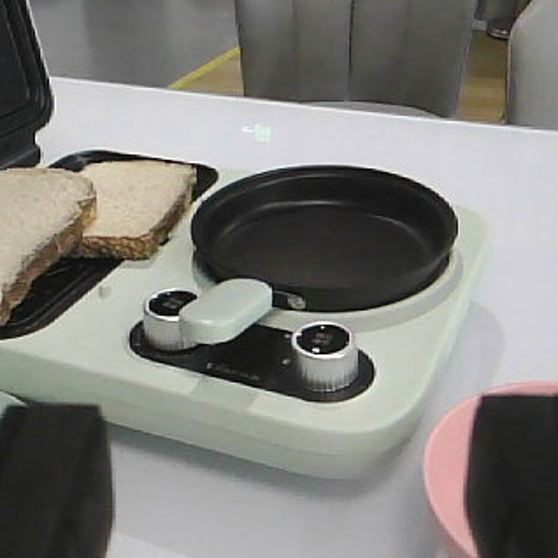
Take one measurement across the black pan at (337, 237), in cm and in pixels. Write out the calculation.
True size ≈ 15.7 cm
Opposite edges: (193, 238), (455, 238)
Size in the image = 455 − 193 = 262 px
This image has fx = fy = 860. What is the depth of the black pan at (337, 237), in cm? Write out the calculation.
Depth = focal length × true size ÷ size in the image = 860 × 15.7 ÷ 262 = 51.5 cm
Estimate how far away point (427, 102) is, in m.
1.774
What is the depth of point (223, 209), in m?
0.572
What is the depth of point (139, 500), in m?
0.438
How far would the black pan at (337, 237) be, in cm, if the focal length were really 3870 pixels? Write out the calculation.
Depth = focal length × true size ÷ size in the image = 3870 × 15.7 ÷ 262 = 231.9 cm
